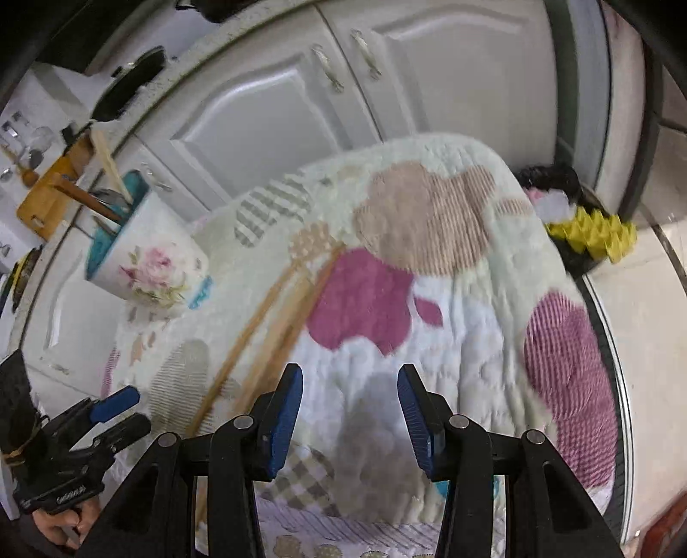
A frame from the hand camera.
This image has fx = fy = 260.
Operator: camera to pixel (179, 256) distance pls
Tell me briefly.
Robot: Roughly 22.2 cm.
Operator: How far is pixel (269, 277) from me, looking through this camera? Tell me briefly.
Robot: 21.4 cm from the camera.
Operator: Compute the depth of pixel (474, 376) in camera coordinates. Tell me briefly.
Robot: Roughly 12.0 cm from the viewpoint.
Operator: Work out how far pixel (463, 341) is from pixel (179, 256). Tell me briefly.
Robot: Looks like 25.4 cm.
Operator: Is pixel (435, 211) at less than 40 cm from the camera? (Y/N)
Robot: Y
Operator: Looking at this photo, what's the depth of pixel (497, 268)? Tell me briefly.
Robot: It's 13.8 cm away.
